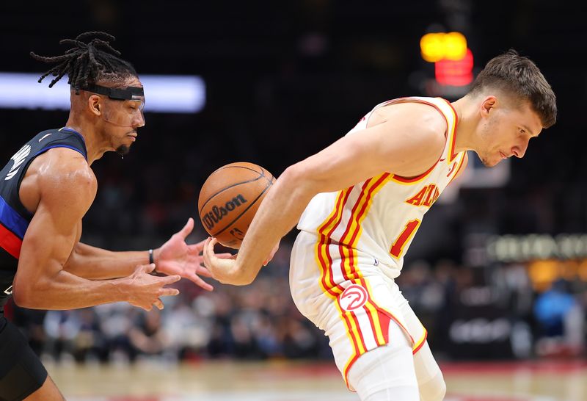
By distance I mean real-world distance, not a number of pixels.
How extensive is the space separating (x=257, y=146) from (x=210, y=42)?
4041 millimetres

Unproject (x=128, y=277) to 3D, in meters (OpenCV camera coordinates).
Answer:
(-0.81, 0.38, 3.79)

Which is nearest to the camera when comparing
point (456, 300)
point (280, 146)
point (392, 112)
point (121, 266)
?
point (392, 112)

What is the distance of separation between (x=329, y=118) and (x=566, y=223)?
23.2 feet

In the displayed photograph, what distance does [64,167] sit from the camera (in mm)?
3568

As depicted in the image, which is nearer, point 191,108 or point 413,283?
point 413,283

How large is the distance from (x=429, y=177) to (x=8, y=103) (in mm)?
18881

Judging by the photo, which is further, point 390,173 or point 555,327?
point 555,327

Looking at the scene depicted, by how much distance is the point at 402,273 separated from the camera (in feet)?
58.7

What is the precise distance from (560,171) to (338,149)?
66.3ft

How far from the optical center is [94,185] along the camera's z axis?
3.62 metres

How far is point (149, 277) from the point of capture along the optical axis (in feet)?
12.3

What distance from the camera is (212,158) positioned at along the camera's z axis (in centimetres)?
2102

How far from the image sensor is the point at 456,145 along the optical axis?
3.52 metres

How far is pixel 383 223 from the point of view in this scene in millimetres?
3537

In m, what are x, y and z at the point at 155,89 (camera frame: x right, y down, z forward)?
(-3.76, -3.02, 21.17)

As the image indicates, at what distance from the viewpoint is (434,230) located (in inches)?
850

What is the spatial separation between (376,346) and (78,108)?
1.94 m

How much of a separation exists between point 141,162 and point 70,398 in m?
12.3

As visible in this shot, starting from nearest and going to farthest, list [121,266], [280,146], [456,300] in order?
[121,266], [456,300], [280,146]

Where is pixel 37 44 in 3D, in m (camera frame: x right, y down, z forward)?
(-7.27, -4.42, 21.94)

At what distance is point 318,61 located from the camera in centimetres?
2305
